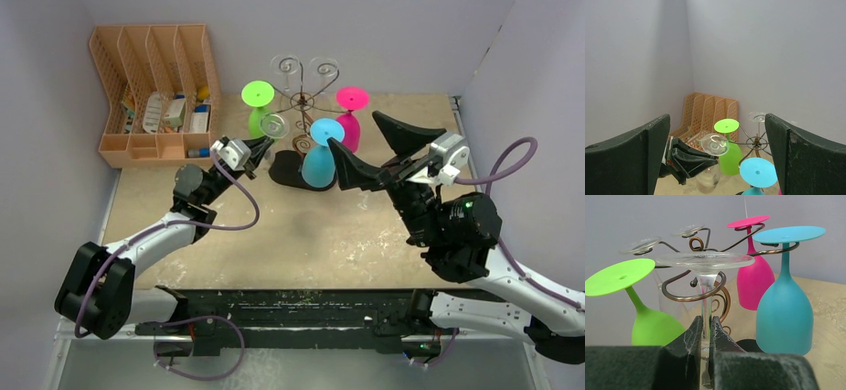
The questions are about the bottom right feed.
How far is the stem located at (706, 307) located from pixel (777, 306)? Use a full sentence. The real-world distance between the stem located at (706, 307) and pixel (777, 306) is approximately 117 millimetres.
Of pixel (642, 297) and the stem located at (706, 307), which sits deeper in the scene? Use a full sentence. Of pixel (642, 297) and the stem located at (706, 307), the camera is farther from pixel (642, 297).
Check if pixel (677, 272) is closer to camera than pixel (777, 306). no
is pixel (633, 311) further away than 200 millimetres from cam yes
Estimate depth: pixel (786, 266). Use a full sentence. From where the picture was taken, pixel (786, 266) is about 192 millimetres away.
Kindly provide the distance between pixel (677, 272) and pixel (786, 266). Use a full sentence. The segment joining pixel (677, 272) and pixel (786, 266) has a length of 493 millimetres.
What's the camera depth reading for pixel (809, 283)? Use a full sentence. The distance between the lens and pixel (809, 283) is 665 millimetres.
